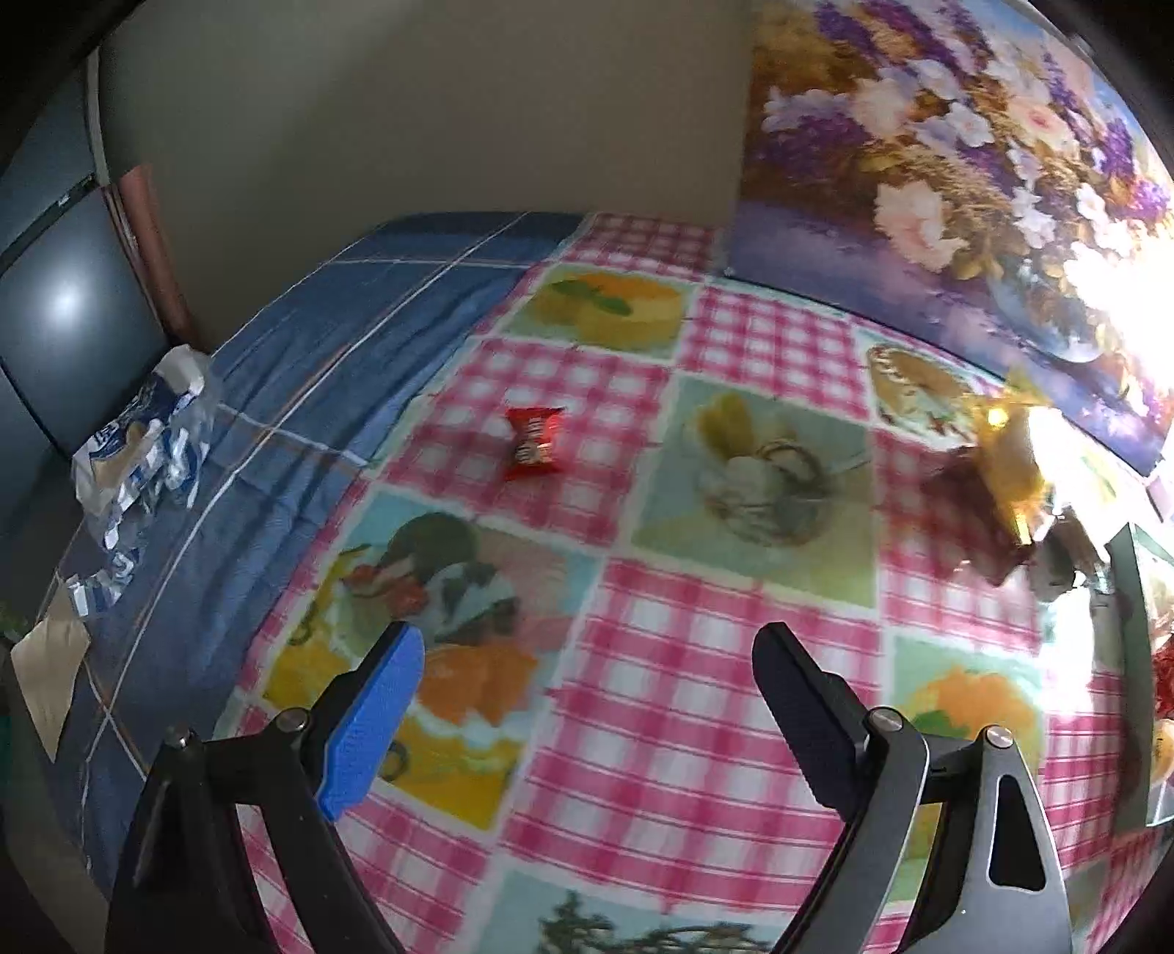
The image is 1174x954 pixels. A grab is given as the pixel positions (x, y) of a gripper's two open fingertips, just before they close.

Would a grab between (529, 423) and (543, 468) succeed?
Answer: No

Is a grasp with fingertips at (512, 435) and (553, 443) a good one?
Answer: No

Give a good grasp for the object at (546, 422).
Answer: [[481, 443], [580, 448]]

